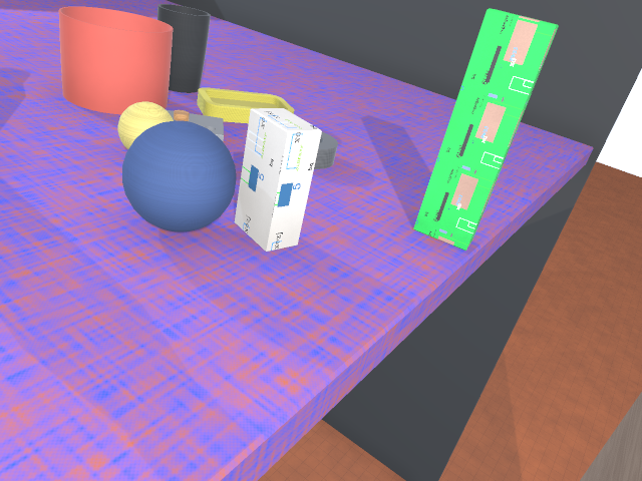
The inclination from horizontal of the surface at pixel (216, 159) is 50 deg.
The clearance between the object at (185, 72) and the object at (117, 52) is 2 centimetres.
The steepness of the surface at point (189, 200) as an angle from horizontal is 90 deg.
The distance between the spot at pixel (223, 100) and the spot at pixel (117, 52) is 13 centimetres.
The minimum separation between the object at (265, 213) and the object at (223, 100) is 20 centimetres.
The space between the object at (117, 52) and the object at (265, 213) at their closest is 21 centimetres.
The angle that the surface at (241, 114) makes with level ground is 90 deg.
